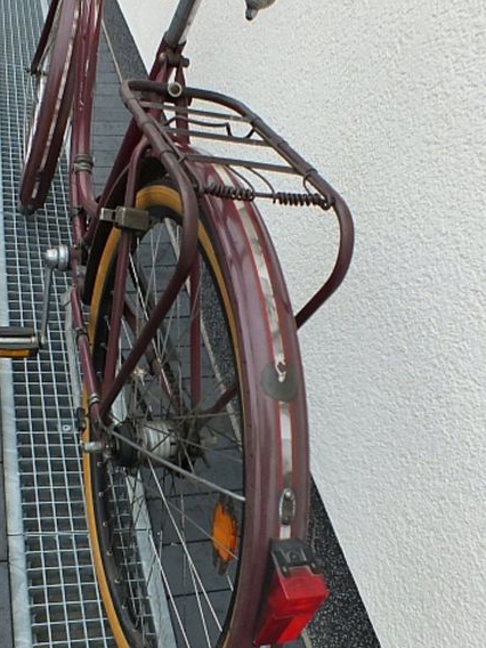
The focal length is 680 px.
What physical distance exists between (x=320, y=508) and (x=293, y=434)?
0.86 m

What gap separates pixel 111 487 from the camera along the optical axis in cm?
190

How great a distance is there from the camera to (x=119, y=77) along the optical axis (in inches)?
172

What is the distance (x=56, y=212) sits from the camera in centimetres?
306

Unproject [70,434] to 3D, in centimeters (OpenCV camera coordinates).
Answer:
(-57, 37, 221)

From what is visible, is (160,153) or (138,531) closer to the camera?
(160,153)

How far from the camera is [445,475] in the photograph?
1.43 meters

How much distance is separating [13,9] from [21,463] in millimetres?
3764

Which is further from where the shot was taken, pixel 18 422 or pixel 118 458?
pixel 18 422

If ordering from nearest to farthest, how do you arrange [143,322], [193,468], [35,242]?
1. [193,468]
2. [143,322]
3. [35,242]

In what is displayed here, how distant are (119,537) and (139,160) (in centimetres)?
107

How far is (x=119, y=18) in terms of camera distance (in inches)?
181

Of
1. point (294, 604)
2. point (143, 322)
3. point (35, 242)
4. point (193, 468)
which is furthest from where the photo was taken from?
point (35, 242)

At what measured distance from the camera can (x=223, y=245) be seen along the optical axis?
1.22m

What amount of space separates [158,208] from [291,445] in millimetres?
641

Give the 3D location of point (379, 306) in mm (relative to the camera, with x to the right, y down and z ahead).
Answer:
(331, -41, 1667)

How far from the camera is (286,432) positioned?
3.61 feet

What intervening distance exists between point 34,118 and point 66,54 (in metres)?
0.50

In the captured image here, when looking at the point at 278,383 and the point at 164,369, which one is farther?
the point at 164,369

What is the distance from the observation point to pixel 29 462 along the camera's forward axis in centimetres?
209

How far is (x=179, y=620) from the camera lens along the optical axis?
178 centimetres

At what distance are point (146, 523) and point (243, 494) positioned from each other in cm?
96

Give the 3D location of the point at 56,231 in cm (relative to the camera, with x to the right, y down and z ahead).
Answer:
(-82, -40, 297)
